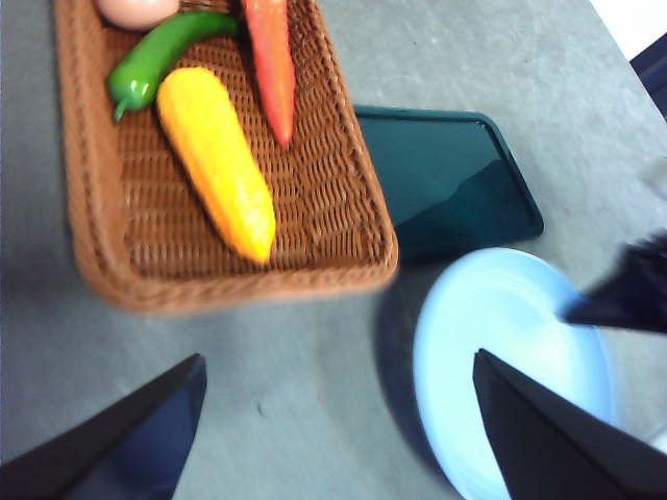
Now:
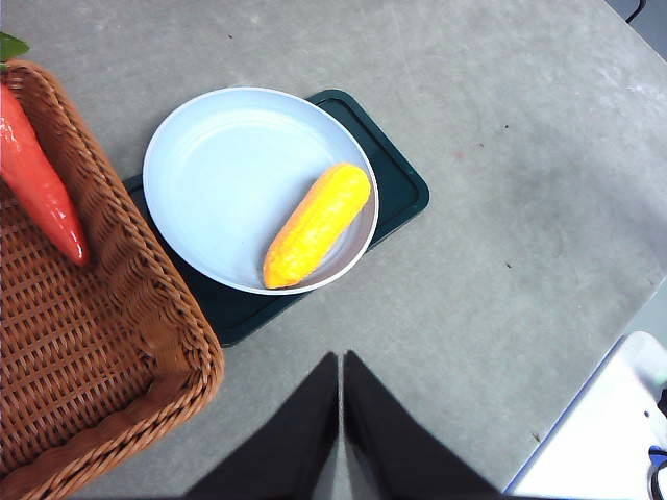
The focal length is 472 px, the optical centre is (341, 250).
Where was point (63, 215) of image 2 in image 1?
[286, 96]
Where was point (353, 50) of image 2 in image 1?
[501, 97]
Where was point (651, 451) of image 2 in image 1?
out of view
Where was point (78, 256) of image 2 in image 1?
[284, 135]
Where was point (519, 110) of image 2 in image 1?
[615, 201]
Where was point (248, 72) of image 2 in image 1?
[422, 74]
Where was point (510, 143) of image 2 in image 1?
[605, 222]
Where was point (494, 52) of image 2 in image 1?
[602, 150]
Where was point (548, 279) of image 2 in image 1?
[622, 342]
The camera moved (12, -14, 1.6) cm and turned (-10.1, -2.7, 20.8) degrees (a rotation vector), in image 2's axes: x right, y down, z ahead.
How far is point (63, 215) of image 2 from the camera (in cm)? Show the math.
Same point in image 1: (286, 96)
Lens distortion: small
With the camera's turn undone = (286, 96) rotated by (10.1, 2.7, -20.8) degrees = (235, 29)
Shift in y = 29 - 215 = -186 px
Pixels from centre = 29 - 250 = -221 px
Depth = (focal length * move down - pixels from centre * move ahead) / shift = (472 * (-14) - (-221) * 1.6) / (-186) = (-6608 - (-353.6)) / (-186) = -6254.4 / (-186) = 33.6 cm
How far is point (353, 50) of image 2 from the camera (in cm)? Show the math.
Same point in image 1: (501, 97)
Lens distortion: small
With the camera's turn undone = (501, 97) rotated by (10.1, 2.7, -20.8) degrees = (453, -61)
Shift in y = -61 - 50 = -111 px
Pixels from centre = -61 - 250 = -311 px
Depth = (focal length * move down - pixels from centre * move ahead) / shift = (472 * (-14) - (-311) * 1.6) / (-111) = (-6608 - (-497.6)) / (-111) = -6110.4 / (-111) = 55.0 cm
